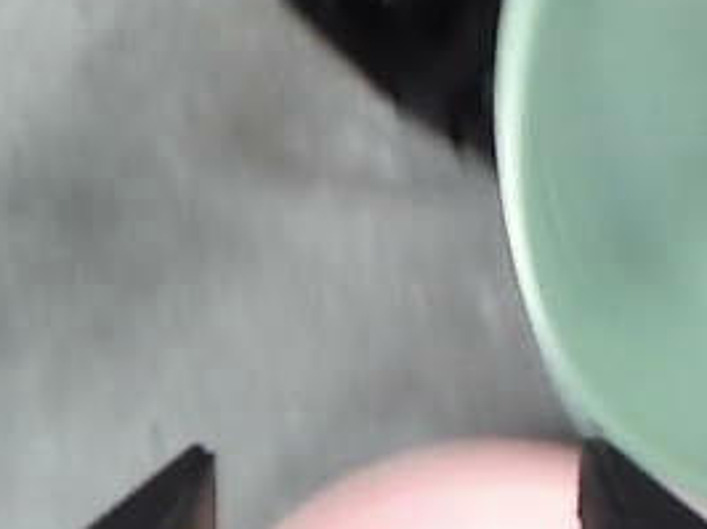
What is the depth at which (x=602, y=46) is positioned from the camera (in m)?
0.230

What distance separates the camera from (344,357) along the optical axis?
0.391 meters

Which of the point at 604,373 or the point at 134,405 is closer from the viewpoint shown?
the point at 604,373

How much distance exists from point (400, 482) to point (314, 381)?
56 millimetres

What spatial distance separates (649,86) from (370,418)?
17.1 centimetres

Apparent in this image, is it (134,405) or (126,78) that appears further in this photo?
(126,78)

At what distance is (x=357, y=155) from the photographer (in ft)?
1.348

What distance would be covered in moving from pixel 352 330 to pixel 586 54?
0.598ft

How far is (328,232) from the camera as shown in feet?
1.338

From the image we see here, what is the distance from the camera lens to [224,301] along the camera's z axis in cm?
41.8

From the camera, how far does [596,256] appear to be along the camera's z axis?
0.240 m

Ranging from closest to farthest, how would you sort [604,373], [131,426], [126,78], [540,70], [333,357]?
[540,70]
[604,373]
[333,357]
[131,426]
[126,78]

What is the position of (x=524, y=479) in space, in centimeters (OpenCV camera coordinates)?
(4.9, 6.1, 34.1)

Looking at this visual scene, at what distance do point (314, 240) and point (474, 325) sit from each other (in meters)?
0.068

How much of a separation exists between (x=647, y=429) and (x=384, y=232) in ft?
0.548

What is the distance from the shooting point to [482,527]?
13.45 inches

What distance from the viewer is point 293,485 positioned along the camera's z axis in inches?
15.21

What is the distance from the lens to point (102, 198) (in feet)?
1.502

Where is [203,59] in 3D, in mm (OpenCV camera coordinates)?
(-57, -78, 455)

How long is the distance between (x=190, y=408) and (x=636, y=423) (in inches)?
8.03

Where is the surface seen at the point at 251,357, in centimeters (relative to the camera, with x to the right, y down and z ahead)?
(-3.4, 3.1, 40.7)

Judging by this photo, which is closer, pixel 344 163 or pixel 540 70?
pixel 540 70

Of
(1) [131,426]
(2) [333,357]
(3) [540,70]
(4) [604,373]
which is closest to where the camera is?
(3) [540,70]
